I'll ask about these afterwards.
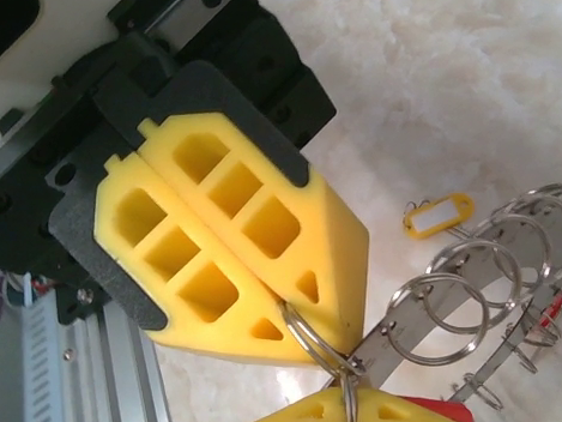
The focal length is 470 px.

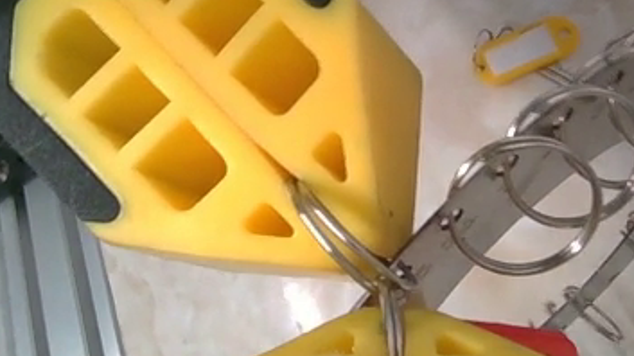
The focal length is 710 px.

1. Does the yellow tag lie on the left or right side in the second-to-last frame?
right
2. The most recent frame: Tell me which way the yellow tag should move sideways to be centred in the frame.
left
